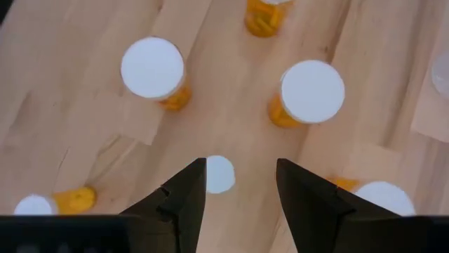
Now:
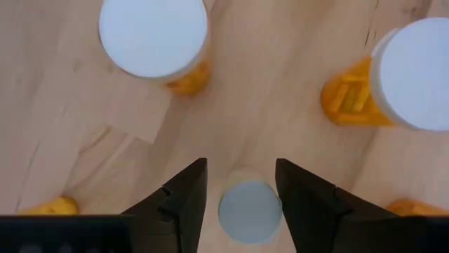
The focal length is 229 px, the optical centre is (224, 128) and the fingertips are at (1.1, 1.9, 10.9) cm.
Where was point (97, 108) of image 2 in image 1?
[111, 121]
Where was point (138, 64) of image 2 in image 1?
[144, 88]
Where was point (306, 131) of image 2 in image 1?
[259, 132]
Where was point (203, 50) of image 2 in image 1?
[183, 80]
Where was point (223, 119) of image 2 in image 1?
[200, 126]
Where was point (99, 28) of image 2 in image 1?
[121, 66]
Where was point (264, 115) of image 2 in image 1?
[229, 122]
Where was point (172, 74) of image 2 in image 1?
[164, 95]
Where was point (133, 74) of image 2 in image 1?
[139, 95]
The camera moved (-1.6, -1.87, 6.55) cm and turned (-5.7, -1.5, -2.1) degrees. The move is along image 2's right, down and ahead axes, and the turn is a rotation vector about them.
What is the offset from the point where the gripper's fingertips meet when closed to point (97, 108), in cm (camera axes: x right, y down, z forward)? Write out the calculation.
Match in image 1: (111, 121)
Lens distortion: small
With the camera's turn undone = (111, 121) rotated by (5.7, 1.5, 2.1) degrees = (118, 94)
Parallax in x = 118 - 97 = 21 px
Pixels from centre = 118 - 224 = -106 px
Depth = (focal length * move right - pixels from centre * move ahead) / parallax = (229 * (-1.6) - (-106) * 6.55) / 21 = (-366.4 - (-694.3)) / 21 = 327.9 / 21 = 15.6 cm
Right of the camera = (x - centre x) * depth / focal length = (97 - 224) * 15.6 / 229 = -8.7 cm
Down from the camera = (y - centre y) * depth / focal length = (108 - 128) * 15.6 / 229 = -1.4 cm
From the fingertips = (right, down, depth) - fingertips = (-8.7, -1.4, 15.6) - (1.1, 1.9, 10.9) = (-9.8, -3.3, 4.7) cm
Between the fingers? no
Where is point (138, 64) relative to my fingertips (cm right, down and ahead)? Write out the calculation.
Match in image 1: (144, 88)
Lens distortion: small
With the camera's turn undone = (144, 88) rotated by (5.7, 1.5, 2.1) degrees = (151, 62)
Parallax in x = 151 - 138 = 13 px
Pixels from centre = 151 - 224 = -73 px
Depth = (focal length * move right - pixels from centre * move ahead) / parallax = (229 * (-1.6) - (-73) * 6.55) / 13 = (-366.4 - (-478.15)) / 13 = 111.75 / 13 = 8.6 cm
Right of the camera = (x - centre x) * depth / focal length = (138 - 224) * 8.6 / 229 = -3.2 cm
Down from the camera = (y - centre y) * depth / focal length = (64 - 128) * 8.6 / 229 = -2.4 cm
From the fingertips = (right, down, depth) - fingertips = (-3.2, -2.4, 8.6) - (1.1, 1.9, 10.9) = (-4.3, -4.3, -2.3) cm
Between the fingers? no
